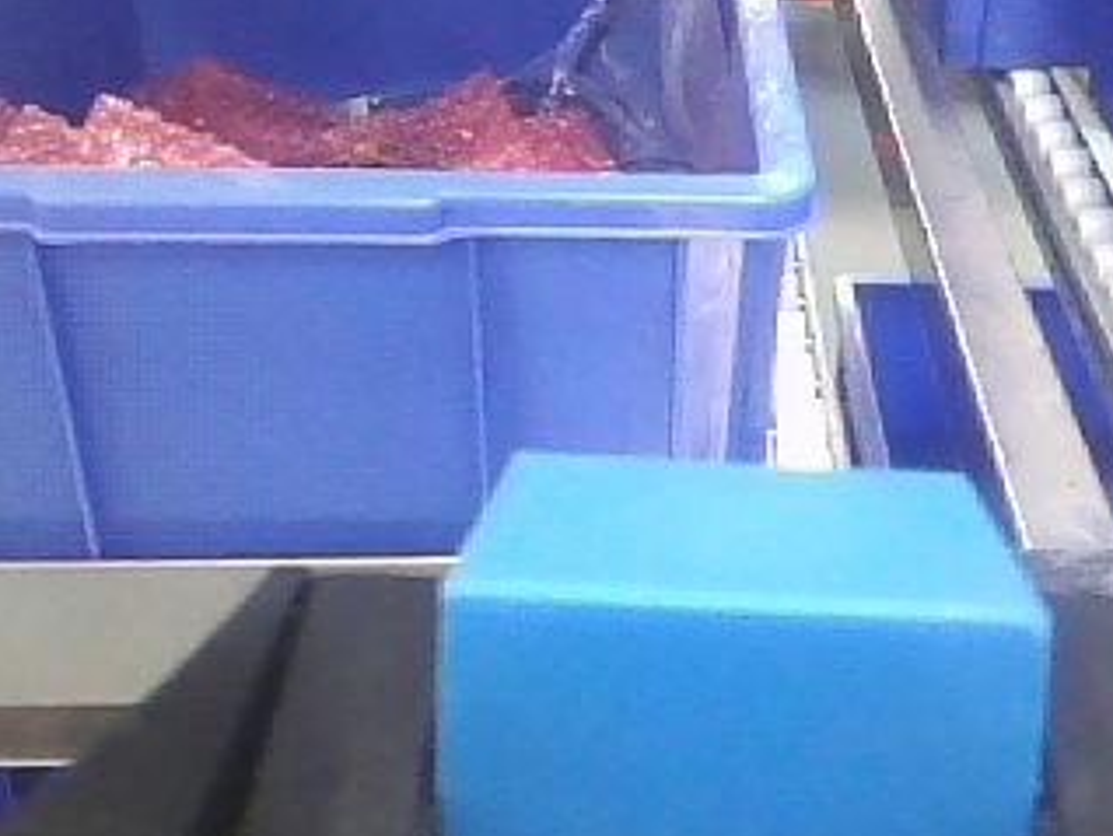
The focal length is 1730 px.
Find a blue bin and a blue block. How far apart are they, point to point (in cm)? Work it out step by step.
Blue bin: at (71, 362), depth ~ 55.9 cm
Blue block: at (747, 694), depth ~ 9.6 cm
Offset across the image ~ 19.8 cm
Depth offset = 55.9 - 9.6 = 46.3 cm
Distance = sqrt(offset across the image**2 + depth offset**2) = sqrt(19.8**2 + 46.3**2) = 50.4 cm
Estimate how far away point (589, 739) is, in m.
0.10
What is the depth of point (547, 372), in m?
0.57
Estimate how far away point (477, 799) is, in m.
0.10
